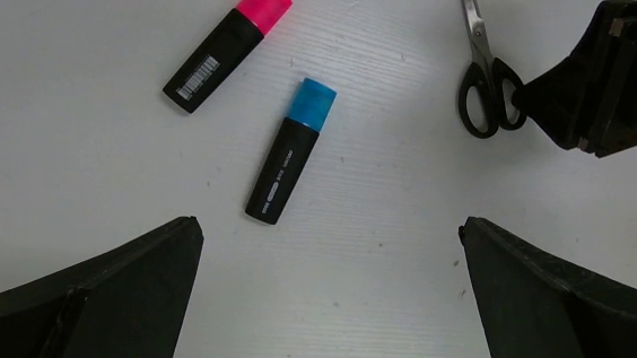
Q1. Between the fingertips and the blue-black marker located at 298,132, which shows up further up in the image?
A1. The blue-black marker located at 298,132

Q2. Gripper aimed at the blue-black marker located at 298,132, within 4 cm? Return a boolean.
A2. False

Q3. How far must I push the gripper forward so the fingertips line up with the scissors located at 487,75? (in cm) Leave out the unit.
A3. 21.1

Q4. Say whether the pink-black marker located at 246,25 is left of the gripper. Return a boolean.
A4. True

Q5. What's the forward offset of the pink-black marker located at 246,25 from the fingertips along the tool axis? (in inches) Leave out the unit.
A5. 7.1

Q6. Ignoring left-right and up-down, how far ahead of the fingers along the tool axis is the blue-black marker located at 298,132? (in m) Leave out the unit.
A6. 0.135

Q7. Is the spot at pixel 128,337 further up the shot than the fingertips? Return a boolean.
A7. False

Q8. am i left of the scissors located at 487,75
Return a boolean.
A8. True

